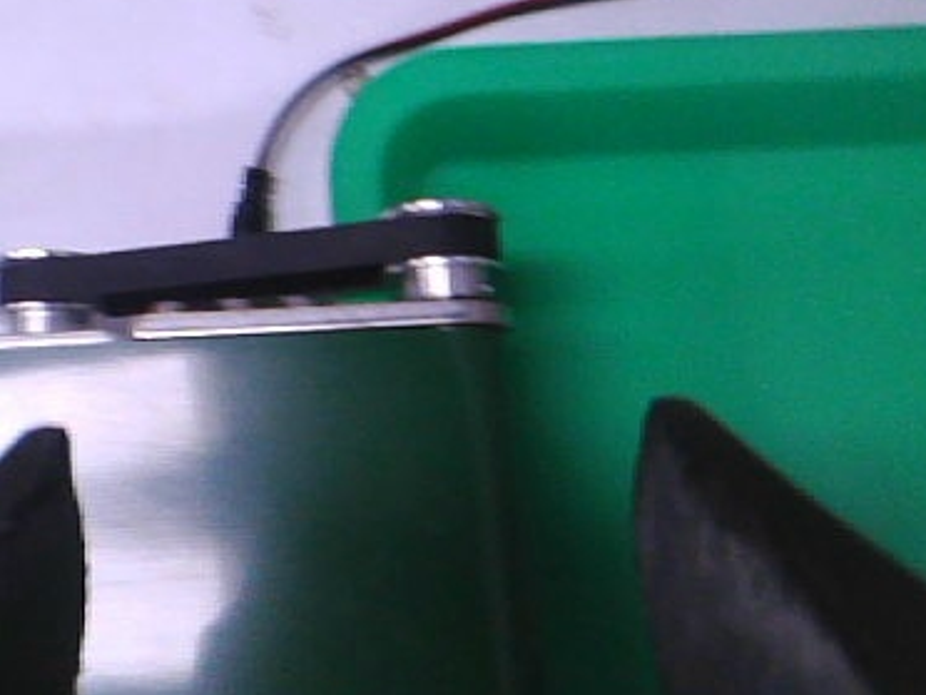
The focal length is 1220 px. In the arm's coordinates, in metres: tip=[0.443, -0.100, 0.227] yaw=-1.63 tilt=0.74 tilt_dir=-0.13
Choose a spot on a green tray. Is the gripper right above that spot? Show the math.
Green tray: at (867, 240)
Going straight down, the gripper lands at: (338, 593)
Error right in the picture: about 0.147 m
Error up in the picture: about 0.092 m
Picture right, in the arm's axes = (cos(yaw), sin(yaw)) = (cos(-1.63), sin(-1.63)) = (-0.059, -0.998)
Picture up, in the arm's axes = (-sin(yaw), cos(yaw)) = (0.998, -0.059)
Move = error right * picture right + error up * picture up = 0.147 * (-0.059, -0.998) + 0.092 * (0.998, -0.059) = (0.083, -0.152) m
New position = tip + move = (0.443, -0.100) + (0.083, -0.152) = (0.526, -0.252) m
Distance to move = sqrt(0.083^2 + (-0.152)^2) = 0.173 m
Lined up (within 0.02 m)? 0.173 >= 0.02, so no
